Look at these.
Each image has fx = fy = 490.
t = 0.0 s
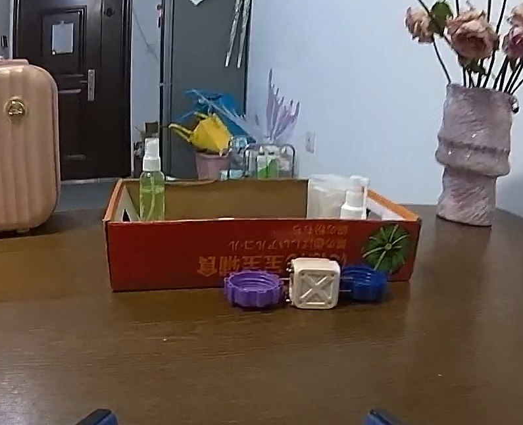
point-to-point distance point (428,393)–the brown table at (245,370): 13.5cm.
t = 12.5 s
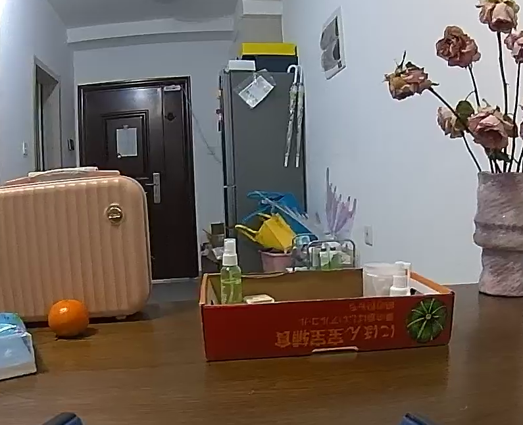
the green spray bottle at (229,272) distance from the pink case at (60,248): 27.7cm.
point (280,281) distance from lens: 80.5cm.
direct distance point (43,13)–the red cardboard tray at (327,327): 405.0cm.
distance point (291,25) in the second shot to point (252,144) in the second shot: 104.4cm.
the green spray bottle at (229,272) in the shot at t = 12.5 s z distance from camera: 75.0cm.
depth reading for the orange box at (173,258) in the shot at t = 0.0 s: 46.6cm.
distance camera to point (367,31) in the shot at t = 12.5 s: 213.2cm.
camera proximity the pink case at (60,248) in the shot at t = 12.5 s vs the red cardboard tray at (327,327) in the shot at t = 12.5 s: The red cardboard tray.
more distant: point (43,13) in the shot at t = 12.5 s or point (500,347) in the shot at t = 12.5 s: Point (43,13) in the shot at t = 12.5 s.
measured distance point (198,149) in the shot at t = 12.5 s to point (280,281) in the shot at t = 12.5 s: 440.8cm.
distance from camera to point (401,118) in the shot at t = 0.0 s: 145.3cm.
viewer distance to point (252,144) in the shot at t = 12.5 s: 341.5cm.
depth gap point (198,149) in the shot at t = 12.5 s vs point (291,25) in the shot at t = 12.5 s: 146.6cm.
